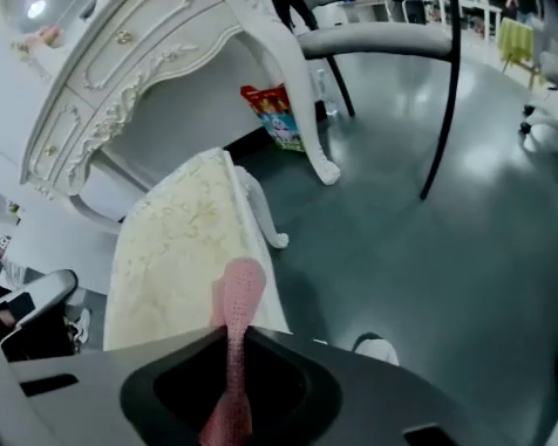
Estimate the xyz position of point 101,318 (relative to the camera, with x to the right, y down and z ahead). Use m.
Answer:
(-1.220, 0.664, 0.738)

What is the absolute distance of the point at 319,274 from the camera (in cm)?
51.7

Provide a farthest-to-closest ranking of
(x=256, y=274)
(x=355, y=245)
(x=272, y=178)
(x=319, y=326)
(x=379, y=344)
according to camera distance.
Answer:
(x=272, y=178) → (x=355, y=245) → (x=319, y=326) → (x=379, y=344) → (x=256, y=274)

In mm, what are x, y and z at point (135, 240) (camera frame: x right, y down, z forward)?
(-207, 22, 204)

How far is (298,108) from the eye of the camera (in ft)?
1.453

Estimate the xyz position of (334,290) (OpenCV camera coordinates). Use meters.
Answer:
(0.162, 0.186, 0.481)

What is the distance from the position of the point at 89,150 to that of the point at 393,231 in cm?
93.4

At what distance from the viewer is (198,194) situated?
19.4 centimetres

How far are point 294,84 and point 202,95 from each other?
522 millimetres

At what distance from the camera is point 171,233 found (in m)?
0.176

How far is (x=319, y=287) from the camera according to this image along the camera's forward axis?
1.629ft

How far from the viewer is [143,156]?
30.82 inches

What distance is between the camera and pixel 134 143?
71.0 centimetres

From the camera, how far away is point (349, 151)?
72.6 centimetres

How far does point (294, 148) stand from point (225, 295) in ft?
2.645

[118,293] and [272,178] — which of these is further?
[272,178]

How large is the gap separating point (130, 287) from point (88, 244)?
1327mm

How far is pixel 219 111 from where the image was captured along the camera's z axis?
75.1 cm

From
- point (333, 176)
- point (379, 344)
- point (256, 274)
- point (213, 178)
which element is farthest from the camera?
point (333, 176)

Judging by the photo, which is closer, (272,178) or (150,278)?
(150,278)

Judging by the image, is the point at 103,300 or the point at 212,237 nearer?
the point at 212,237

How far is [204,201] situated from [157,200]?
0.109 meters

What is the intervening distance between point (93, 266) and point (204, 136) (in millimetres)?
1181
